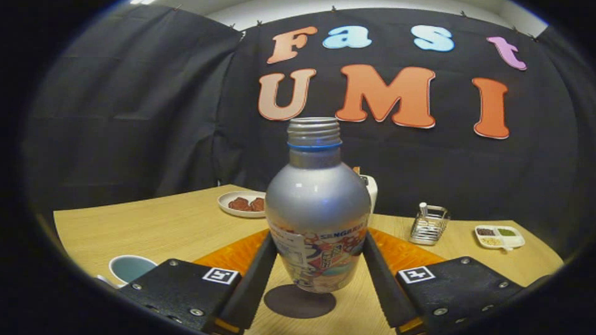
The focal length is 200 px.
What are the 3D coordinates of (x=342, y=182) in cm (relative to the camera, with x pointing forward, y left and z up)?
(10.7, -2.4, -0.9)

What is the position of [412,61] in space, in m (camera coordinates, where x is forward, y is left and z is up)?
(0.555, -0.404, 0.435)

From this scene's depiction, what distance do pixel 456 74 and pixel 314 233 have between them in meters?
0.780

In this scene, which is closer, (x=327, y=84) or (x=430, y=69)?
(x=430, y=69)

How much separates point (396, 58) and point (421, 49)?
0.113 metres

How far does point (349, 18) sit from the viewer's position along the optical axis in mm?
636

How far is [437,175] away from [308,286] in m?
0.635

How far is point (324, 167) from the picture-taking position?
108 mm

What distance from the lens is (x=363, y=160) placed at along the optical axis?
694 millimetres

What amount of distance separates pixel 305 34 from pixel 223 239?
0.947m

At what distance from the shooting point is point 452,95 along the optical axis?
0.507 meters

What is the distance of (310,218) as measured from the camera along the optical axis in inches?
3.96

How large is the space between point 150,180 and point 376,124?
928 millimetres

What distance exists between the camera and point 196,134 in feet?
2.811

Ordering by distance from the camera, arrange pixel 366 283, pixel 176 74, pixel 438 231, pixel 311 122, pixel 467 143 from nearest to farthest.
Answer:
pixel 311 122
pixel 366 283
pixel 438 231
pixel 467 143
pixel 176 74

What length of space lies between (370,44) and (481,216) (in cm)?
85.2

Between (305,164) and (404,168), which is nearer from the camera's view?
(305,164)

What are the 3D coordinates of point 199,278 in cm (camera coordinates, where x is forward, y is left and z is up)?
(7.2, 4.6, -5.8)

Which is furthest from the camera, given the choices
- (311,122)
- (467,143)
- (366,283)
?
(467,143)

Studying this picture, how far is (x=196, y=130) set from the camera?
0.859 m

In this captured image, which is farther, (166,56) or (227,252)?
(166,56)

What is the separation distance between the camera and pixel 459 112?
1.658 ft

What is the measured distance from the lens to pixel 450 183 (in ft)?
1.801
